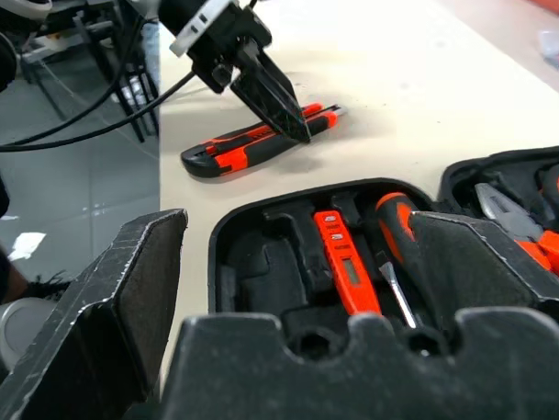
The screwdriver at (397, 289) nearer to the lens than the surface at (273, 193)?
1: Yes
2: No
1: Yes
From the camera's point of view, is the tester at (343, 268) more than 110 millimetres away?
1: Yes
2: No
1: Yes
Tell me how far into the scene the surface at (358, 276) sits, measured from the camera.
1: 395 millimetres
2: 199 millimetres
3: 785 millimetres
2: 199 millimetres
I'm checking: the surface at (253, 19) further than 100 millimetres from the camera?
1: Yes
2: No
1: Yes
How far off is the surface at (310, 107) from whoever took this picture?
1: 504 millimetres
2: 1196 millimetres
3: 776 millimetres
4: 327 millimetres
4: 327 millimetres
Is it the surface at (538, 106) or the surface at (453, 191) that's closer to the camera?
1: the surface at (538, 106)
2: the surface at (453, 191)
2: the surface at (453, 191)
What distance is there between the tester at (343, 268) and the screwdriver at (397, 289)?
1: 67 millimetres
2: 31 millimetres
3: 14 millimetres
2: 31 millimetres
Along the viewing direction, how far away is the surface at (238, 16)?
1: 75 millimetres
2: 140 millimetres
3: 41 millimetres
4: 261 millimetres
4: 261 millimetres
